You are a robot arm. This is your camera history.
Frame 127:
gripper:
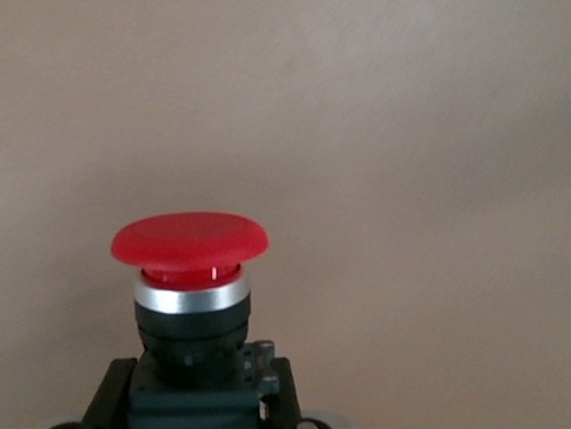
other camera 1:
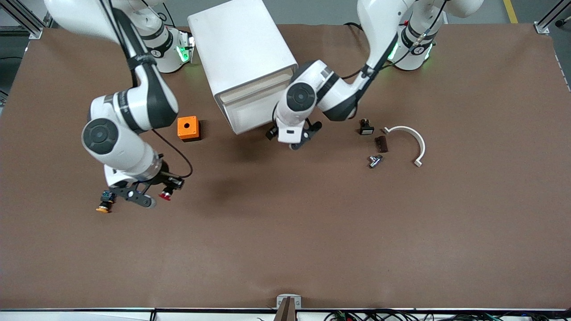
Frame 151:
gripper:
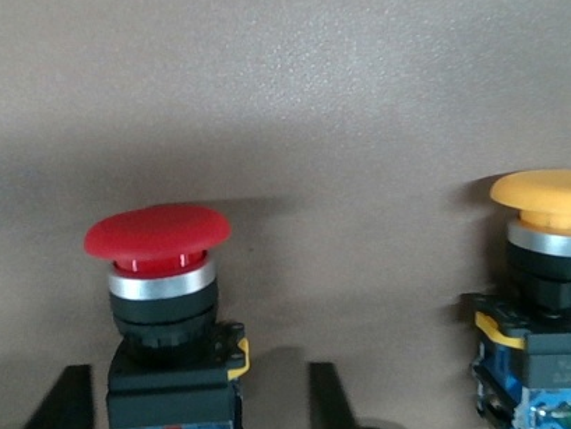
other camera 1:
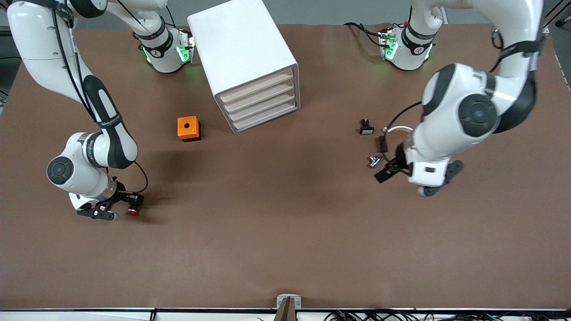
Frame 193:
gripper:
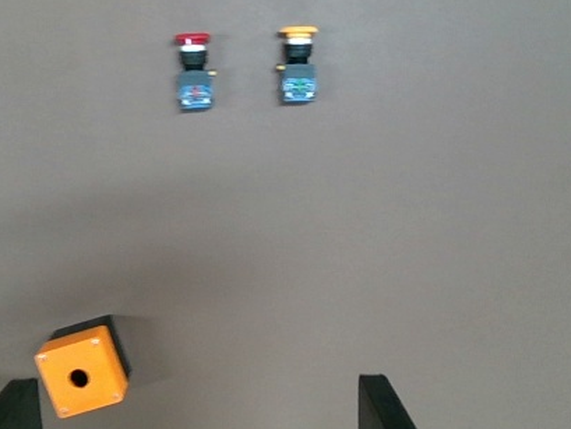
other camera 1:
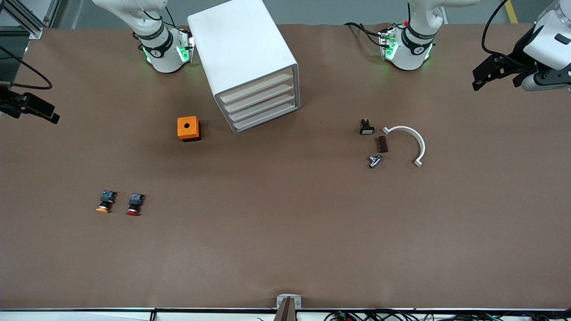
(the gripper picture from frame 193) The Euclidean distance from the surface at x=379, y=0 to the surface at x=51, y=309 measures 50 cm.
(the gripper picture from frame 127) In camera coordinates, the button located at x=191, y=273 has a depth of 14 cm.
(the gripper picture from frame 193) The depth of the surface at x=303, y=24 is 57 cm.
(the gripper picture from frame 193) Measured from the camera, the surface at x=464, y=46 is 59 cm away.
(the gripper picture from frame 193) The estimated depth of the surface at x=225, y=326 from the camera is 64 cm.
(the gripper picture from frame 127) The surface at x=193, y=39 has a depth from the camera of 32 cm.
